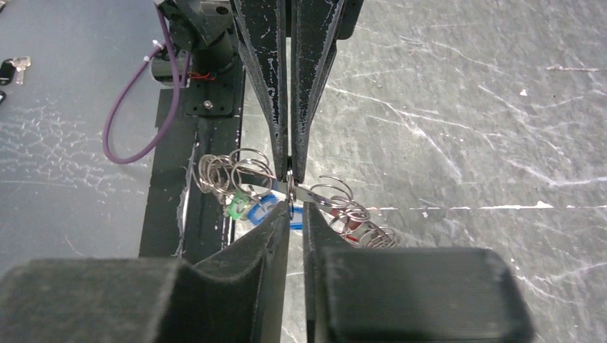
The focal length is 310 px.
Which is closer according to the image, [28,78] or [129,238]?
[129,238]

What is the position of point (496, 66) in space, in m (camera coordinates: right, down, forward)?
(0.300, -0.166, 0.494)

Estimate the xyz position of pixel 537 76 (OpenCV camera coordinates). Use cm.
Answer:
(36.4, -15.0, 48.8)

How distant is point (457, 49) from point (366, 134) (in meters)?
0.221

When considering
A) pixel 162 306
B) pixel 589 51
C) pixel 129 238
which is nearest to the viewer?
pixel 162 306

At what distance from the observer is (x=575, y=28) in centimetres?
51.9

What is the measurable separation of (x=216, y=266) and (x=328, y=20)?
0.092m

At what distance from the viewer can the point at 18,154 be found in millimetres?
444

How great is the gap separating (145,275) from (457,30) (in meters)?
0.606

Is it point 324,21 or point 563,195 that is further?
point 563,195

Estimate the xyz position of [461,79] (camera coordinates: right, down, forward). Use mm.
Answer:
(240, -142, 486)

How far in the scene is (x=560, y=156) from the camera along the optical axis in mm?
444

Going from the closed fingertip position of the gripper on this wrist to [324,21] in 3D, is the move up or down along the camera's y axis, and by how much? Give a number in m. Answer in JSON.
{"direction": "up", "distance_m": 0.073}

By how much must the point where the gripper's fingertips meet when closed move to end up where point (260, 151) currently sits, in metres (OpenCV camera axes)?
(-0.064, -0.046, 0.299)

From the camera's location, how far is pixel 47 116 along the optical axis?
46.4cm

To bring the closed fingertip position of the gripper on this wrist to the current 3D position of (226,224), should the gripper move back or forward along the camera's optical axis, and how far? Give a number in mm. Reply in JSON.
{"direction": "forward", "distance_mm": 263}

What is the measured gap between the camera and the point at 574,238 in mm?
406

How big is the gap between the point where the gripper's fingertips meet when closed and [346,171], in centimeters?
29.5

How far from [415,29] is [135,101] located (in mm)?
464

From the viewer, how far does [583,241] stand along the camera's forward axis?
1.329ft

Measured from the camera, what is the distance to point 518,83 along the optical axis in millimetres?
484

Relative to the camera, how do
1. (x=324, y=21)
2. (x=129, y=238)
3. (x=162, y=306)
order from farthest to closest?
(x=129, y=238), (x=324, y=21), (x=162, y=306)

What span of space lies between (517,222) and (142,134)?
21.20 inches

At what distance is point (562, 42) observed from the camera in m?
0.509

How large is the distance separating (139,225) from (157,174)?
0.072m

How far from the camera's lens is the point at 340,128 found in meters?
0.459

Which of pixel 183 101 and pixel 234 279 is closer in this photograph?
pixel 234 279
